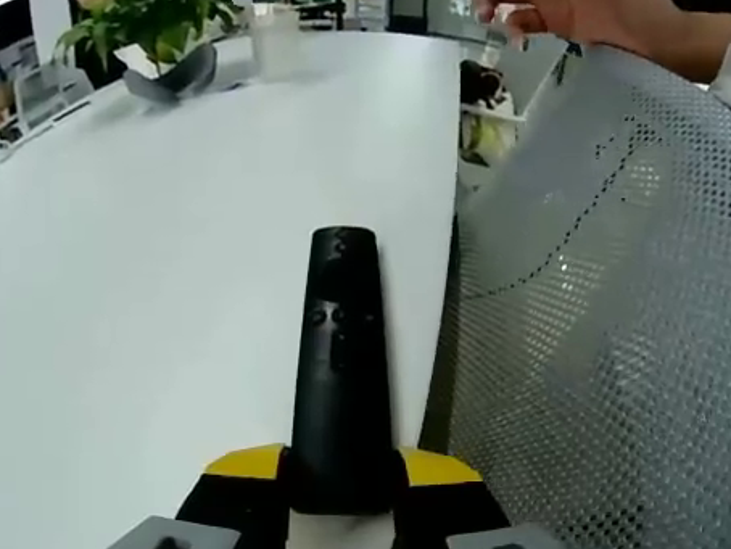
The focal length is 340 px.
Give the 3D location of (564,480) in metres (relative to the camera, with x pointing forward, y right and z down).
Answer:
(0.093, 0.075, 0.075)

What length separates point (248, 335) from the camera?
16.4cm

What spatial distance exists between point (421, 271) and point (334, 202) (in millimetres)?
89

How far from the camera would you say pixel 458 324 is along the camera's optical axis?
191 mm

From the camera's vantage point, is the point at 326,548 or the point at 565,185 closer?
the point at 326,548

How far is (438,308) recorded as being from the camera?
180 mm

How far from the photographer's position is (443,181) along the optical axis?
0.274m

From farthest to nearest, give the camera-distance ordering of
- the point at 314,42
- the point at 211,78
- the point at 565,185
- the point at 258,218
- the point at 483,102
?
the point at 483,102
the point at 314,42
the point at 211,78
the point at 258,218
the point at 565,185

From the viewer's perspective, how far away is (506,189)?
19.1 centimetres

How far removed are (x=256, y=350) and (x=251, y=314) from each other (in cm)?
2.3

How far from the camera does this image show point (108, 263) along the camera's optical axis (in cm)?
19.5

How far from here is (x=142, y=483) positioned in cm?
10.4

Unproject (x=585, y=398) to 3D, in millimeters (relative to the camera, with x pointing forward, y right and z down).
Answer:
(103, 84, 46)

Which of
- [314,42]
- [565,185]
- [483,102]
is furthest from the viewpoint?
[483,102]

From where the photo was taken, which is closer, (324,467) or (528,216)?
(324,467)

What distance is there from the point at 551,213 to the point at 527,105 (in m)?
1.063

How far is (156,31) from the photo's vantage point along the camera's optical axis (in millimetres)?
399

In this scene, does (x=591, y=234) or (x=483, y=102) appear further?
(x=483, y=102)

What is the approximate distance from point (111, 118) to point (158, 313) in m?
0.541

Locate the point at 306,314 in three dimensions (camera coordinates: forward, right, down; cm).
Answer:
(14.5, -2.5, 1.7)

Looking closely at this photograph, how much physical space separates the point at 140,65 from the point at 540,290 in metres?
0.707

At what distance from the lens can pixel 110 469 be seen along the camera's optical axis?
0.342ft

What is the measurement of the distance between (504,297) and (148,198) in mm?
286
